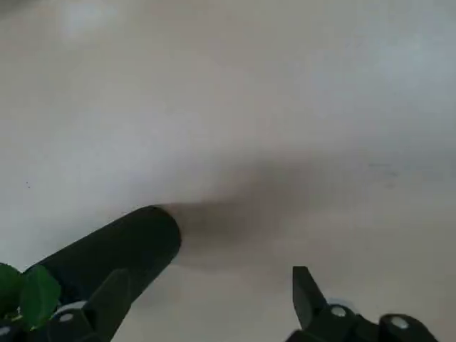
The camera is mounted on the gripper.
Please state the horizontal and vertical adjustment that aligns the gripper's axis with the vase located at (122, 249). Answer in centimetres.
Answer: Left by 11.1cm, then down by 4.9cm
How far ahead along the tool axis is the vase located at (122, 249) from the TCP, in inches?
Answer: Approx. 5.7in
